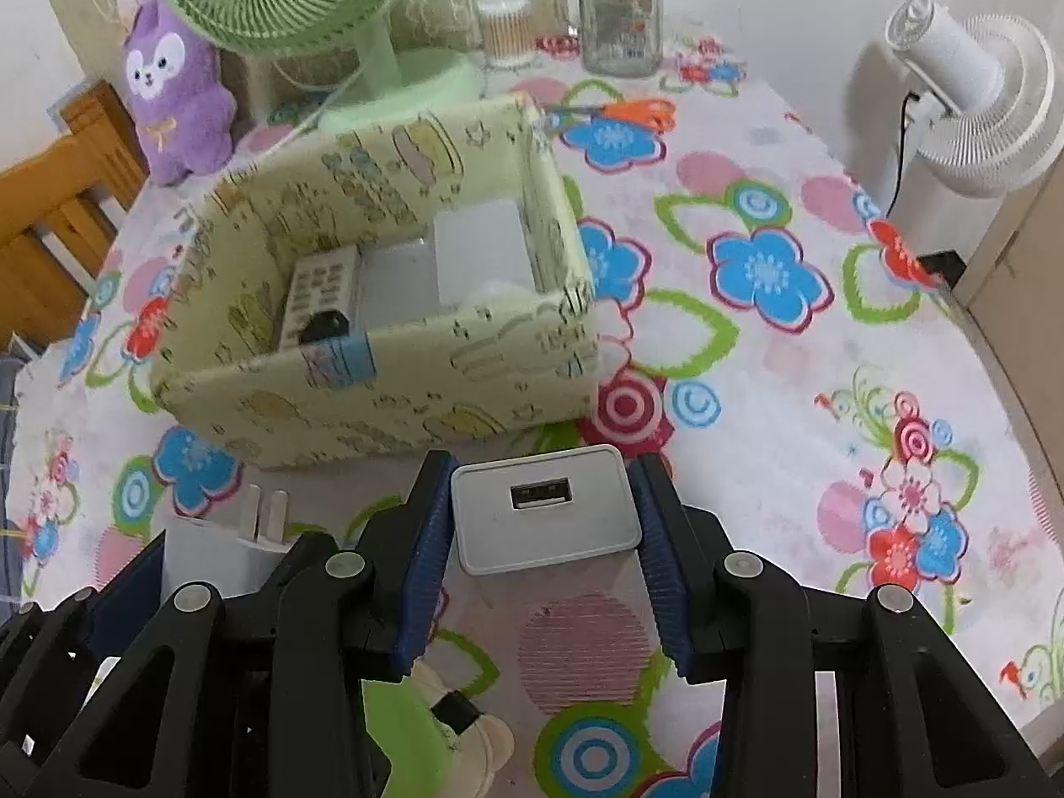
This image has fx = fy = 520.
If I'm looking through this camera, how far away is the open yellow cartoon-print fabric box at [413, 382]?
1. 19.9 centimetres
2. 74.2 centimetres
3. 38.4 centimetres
1. 19.9 centimetres
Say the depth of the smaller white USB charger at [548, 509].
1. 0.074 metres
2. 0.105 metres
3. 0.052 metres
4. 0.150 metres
2. 0.105 metres
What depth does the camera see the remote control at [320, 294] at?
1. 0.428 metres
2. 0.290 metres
2. 0.290 metres
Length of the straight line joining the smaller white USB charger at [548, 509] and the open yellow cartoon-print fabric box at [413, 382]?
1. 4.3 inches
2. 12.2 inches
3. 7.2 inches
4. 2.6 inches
1. 4.3 inches
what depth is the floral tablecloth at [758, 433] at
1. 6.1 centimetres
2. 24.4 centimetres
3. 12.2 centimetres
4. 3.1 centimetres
2. 24.4 centimetres
